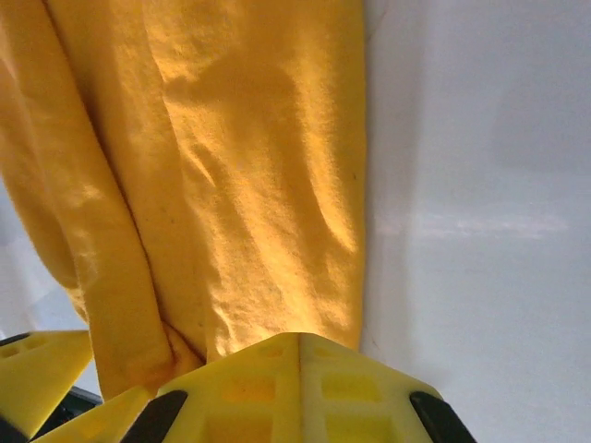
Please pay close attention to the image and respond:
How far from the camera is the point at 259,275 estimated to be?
160 mm

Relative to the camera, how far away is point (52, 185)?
0.168m

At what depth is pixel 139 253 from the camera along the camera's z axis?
0.189m

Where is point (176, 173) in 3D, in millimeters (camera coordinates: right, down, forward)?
(-49, -20, 151)

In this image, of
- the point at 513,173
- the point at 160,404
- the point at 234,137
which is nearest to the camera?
the point at 160,404

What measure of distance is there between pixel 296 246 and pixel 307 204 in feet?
0.065

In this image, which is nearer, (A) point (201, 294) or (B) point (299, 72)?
(B) point (299, 72)

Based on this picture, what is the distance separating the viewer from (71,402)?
391 millimetres

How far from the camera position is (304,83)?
0.107m

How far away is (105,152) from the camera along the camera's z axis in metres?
0.169

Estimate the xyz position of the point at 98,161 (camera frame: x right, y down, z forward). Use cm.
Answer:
(-9.0, -2.8, 16.7)

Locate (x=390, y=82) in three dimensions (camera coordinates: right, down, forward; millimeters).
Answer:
(27, -39, 101)

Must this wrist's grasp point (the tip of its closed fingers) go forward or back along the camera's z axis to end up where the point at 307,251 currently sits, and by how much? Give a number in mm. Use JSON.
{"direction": "forward", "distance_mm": 44}

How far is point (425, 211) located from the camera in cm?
11.5

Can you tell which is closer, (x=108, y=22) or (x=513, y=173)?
(x=513, y=173)

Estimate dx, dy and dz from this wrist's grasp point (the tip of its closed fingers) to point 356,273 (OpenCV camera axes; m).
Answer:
(0.022, -0.014, 0.040)

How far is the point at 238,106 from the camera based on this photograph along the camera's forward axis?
0.392ft

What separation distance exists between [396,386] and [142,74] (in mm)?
131

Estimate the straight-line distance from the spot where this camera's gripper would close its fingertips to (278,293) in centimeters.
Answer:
6.7

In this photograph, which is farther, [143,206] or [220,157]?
[143,206]

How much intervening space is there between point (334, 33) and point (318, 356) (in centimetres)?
8.2

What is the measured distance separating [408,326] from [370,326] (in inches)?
0.62

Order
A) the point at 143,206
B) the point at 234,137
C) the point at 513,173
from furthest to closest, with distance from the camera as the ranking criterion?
the point at 143,206, the point at 234,137, the point at 513,173

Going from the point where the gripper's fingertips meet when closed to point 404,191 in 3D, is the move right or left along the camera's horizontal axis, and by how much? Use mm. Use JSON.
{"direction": "right", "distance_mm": 34}

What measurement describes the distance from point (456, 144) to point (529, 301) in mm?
57

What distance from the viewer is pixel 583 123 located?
8.7 centimetres

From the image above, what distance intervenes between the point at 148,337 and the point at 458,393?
162 mm
